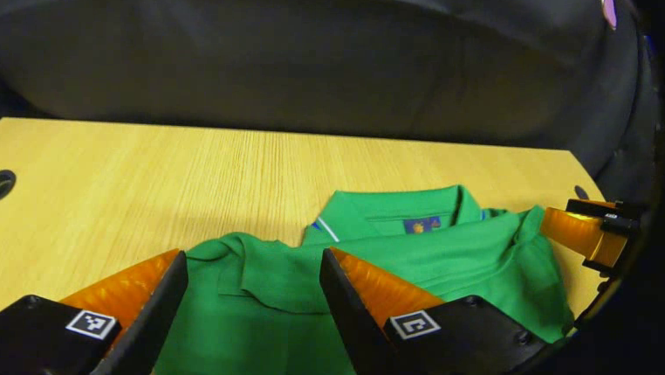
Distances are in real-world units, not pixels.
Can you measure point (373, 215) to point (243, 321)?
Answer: 13.6 centimetres
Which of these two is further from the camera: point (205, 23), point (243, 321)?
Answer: Point (205, 23)
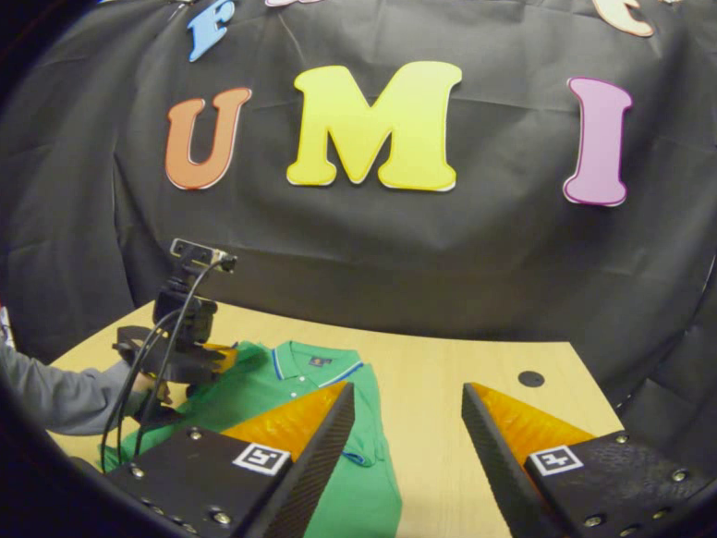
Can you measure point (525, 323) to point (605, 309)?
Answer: 21.1 centimetres
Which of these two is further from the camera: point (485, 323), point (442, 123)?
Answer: Point (485, 323)
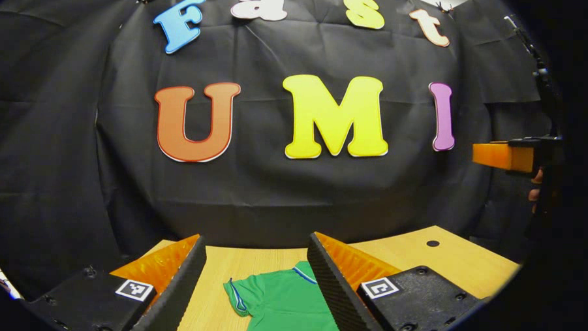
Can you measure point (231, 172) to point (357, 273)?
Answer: 56.4 centimetres
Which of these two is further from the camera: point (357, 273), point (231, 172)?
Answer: Point (231, 172)
